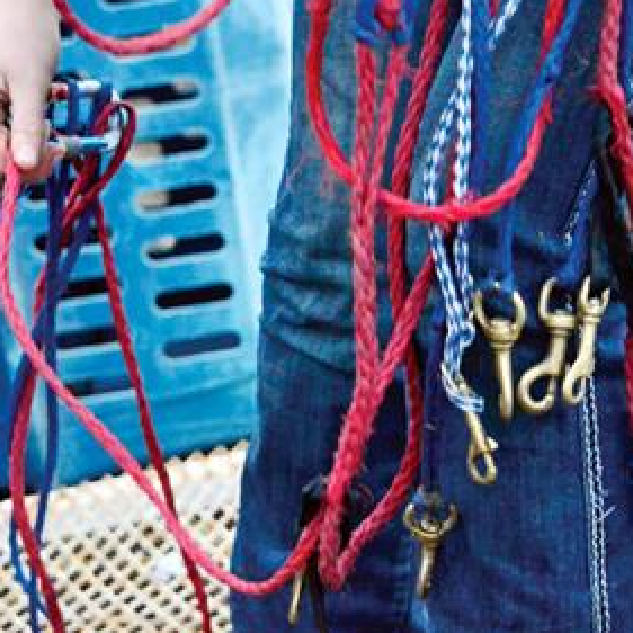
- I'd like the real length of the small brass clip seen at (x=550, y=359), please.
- Approx. 8 centimeters
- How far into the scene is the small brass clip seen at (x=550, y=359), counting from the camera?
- Approx. 157 centimeters
